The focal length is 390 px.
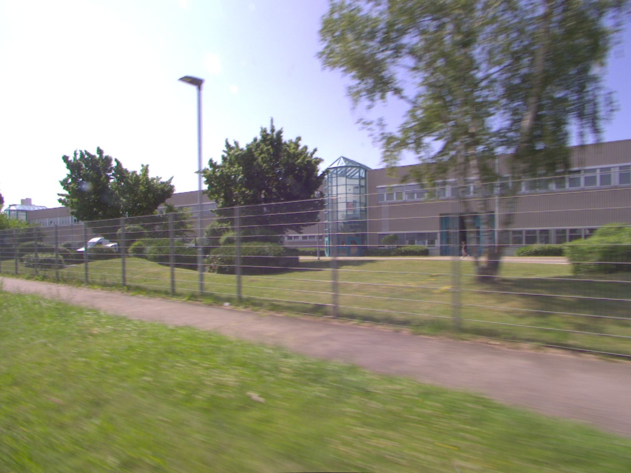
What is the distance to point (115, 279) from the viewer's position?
13042 mm

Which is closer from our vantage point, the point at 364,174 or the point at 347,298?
the point at 347,298

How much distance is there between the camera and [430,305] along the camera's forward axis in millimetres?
6837

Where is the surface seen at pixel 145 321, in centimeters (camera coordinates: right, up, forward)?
(-299, -143, 686)

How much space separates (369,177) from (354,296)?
41.1 m

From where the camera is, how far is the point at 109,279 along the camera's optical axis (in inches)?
519

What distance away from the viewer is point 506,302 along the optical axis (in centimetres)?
648

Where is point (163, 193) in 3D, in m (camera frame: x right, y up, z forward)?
(-12.15, 3.27, 31.36)

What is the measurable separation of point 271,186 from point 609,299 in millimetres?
22692

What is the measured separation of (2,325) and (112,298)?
353 centimetres

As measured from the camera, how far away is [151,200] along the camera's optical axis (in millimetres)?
31045

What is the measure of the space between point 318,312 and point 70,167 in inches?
1145

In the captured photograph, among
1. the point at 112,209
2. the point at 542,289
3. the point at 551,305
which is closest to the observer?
the point at 551,305

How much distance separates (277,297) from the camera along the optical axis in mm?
8567

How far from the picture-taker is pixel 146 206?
31429 mm

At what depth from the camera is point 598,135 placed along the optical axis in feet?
22.7

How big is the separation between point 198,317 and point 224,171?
16474mm

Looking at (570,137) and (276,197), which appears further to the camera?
(276,197)

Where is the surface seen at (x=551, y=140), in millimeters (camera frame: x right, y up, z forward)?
(4093, 1598, 6644)

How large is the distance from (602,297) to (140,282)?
12.0 meters

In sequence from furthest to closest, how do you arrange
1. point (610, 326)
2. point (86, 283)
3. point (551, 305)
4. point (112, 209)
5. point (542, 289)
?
point (112, 209), point (86, 283), point (542, 289), point (551, 305), point (610, 326)

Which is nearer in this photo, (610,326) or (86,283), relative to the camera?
(610,326)

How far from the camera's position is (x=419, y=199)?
147 feet
